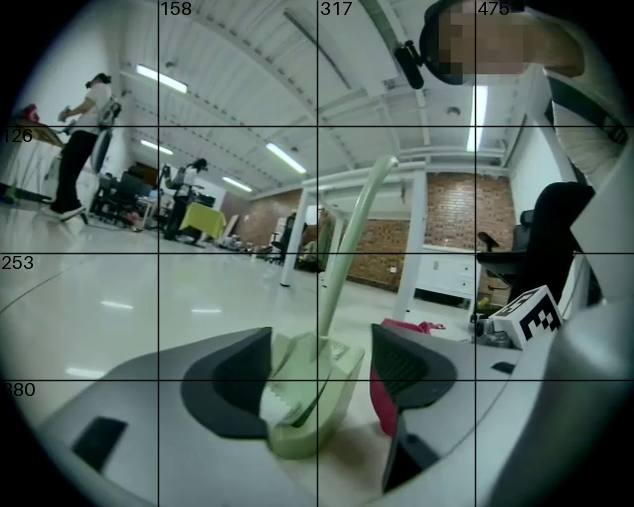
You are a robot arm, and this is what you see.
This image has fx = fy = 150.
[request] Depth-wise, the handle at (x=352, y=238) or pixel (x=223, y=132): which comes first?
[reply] The handle at (x=352, y=238)
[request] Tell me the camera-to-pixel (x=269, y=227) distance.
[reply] 4.93 metres
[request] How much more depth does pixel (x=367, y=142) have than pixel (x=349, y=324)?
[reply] 2.12 metres
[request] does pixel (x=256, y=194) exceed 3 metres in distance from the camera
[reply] Yep
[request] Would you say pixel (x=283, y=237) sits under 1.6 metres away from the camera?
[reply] Nope
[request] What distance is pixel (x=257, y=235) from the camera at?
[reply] 5.32 metres
